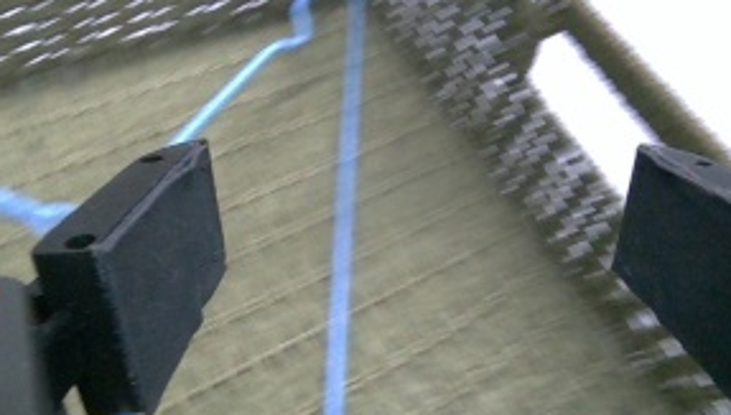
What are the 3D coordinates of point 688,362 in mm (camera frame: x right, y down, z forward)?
(131, 63, 215)

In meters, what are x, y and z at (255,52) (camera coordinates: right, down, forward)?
(-0.059, -0.084, 0.305)

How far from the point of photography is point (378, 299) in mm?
242

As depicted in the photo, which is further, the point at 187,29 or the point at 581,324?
the point at 187,29

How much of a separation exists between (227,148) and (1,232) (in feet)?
0.331

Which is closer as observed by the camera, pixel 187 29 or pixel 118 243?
pixel 118 243

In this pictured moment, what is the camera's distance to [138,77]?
0.942 feet

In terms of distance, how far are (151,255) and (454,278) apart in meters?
0.185

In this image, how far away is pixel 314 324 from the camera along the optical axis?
23.3cm

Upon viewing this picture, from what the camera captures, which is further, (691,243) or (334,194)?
(334,194)

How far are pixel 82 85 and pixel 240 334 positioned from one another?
15.3cm

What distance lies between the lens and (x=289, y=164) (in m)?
0.272

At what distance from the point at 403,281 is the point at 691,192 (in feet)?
0.556

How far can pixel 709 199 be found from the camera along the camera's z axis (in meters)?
0.082

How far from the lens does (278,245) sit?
24.9 cm

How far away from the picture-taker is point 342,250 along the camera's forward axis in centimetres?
25.2

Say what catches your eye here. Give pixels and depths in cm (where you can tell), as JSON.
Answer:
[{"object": "basket wall", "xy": [487, 87], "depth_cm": 26.0}, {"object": "blue wire", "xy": [342, 306]}]

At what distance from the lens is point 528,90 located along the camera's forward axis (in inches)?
9.22
